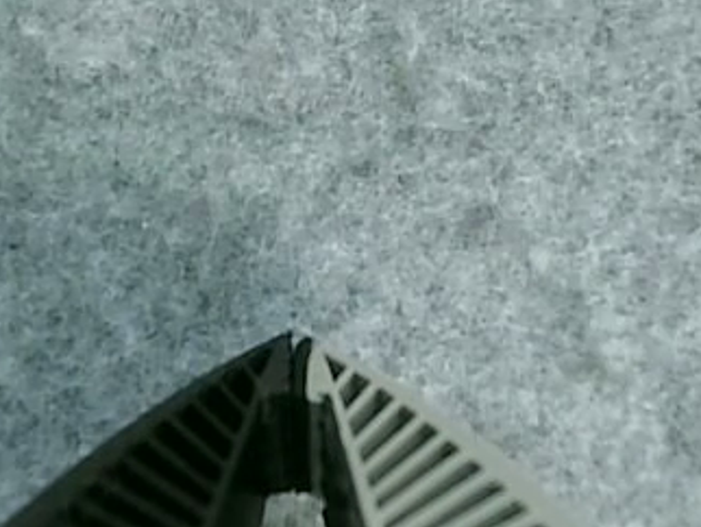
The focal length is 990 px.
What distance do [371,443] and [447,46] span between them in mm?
64

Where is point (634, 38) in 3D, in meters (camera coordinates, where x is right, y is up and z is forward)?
(0.043, 0.034, 0.148)

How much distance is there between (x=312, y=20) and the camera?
0.143 meters

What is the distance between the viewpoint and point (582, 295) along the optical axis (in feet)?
0.483

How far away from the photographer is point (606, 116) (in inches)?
5.82

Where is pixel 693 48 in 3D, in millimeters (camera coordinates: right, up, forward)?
(52, 32, 149)

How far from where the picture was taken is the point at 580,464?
0.147 meters

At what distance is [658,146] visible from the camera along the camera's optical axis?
14.8cm

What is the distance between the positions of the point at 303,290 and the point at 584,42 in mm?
56

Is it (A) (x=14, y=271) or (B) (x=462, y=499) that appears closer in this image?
(B) (x=462, y=499)

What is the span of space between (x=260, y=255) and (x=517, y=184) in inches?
1.55

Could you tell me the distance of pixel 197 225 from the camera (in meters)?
0.141

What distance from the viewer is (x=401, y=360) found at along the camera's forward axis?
0.144 meters

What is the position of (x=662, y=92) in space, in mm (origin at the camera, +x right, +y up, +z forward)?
(47, 26, 149)

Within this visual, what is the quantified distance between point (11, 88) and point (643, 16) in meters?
0.093

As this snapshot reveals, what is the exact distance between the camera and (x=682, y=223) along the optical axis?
149 mm

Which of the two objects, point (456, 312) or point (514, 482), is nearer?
point (514, 482)

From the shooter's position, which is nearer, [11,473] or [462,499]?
[462,499]

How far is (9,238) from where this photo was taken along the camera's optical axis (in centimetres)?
13.8

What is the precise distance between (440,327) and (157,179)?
0.151ft

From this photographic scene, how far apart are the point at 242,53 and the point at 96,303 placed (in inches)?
1.63
